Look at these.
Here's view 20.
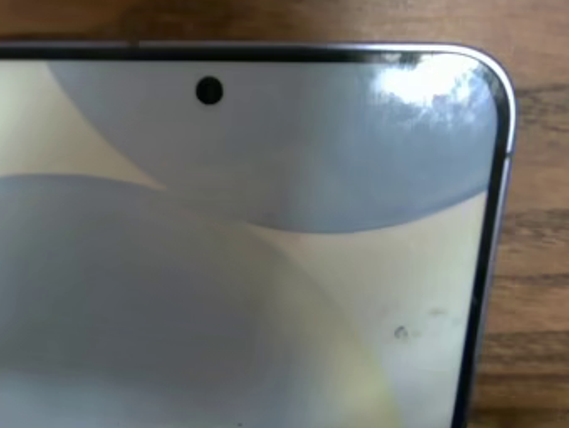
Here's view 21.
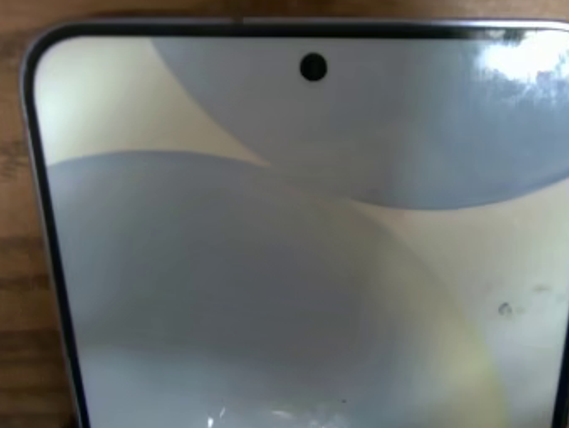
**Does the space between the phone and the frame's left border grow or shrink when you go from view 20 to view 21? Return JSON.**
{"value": "grow"}

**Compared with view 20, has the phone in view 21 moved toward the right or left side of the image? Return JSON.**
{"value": "right"}

